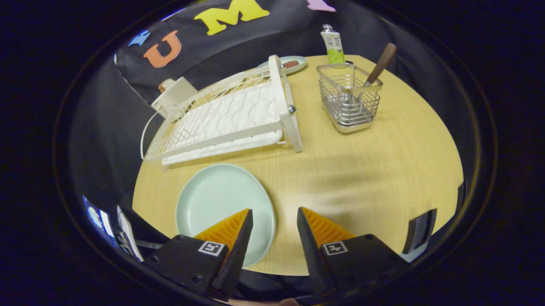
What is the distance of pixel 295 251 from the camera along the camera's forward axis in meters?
0.14

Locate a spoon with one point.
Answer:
(380, 66)

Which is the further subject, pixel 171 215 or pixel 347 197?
pixel 171 215

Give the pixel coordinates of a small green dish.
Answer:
(301, 64)

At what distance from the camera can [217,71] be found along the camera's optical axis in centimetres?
59.3

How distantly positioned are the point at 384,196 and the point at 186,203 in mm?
345

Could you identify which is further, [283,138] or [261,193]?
[283,138]

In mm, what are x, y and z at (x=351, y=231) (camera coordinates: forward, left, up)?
(128, -94, -109)

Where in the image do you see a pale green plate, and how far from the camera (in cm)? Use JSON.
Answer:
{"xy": [221, 204], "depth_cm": 20.4}

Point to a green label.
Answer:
(333,45)

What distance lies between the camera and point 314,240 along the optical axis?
0.08 m

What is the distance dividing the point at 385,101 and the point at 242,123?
339 mm

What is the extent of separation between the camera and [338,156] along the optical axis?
0.19 metres

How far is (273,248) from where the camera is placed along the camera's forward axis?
146 mm

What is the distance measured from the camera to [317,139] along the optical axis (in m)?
0.22

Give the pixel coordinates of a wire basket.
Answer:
(350, 100)

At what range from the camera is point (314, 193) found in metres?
0.17

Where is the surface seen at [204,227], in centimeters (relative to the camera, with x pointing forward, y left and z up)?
(18.9, 13.0, -14.7)

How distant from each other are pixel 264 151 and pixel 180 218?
0.23 meters

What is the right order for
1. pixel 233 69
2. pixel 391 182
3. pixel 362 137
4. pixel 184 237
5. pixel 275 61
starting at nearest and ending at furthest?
pixel 184 237 → pixel 391 182 → pixel 275 61 → pixel 362 137 → pixel 233 69

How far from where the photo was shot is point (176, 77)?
0.55 metres

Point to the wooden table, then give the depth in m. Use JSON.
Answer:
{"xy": [366, 170], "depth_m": 0.165}

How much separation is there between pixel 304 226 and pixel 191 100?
1.583 ft
